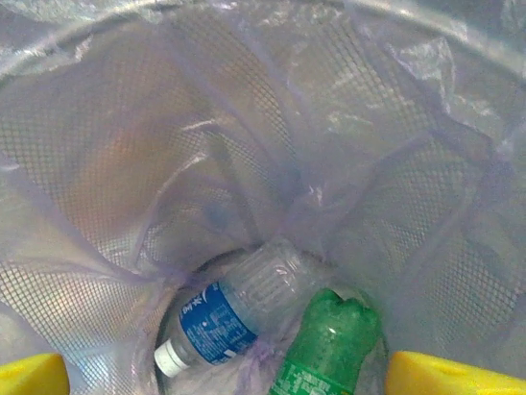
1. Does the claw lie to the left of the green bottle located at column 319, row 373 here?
yes
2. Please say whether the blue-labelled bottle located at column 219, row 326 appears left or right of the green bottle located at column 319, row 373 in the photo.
left
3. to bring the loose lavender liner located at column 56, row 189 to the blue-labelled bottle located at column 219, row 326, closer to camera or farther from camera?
farther
